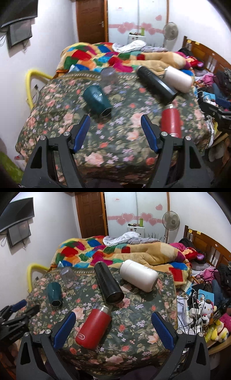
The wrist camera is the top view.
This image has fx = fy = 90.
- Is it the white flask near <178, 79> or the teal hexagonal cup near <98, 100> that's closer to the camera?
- the teal hexagonal cup
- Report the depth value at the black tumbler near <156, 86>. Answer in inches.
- 11.3 in
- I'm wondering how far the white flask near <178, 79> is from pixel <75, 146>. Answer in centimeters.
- 38.1 cm
